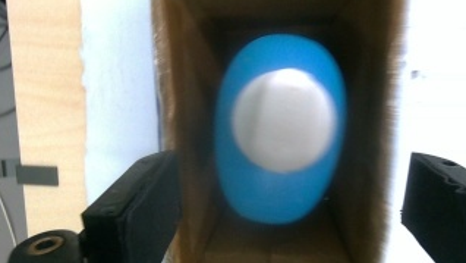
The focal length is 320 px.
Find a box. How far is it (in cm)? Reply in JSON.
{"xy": [236, 260], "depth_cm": 16.7}
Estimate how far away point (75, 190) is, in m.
0.334
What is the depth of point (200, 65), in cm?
18.4
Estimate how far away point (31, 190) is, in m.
0.338
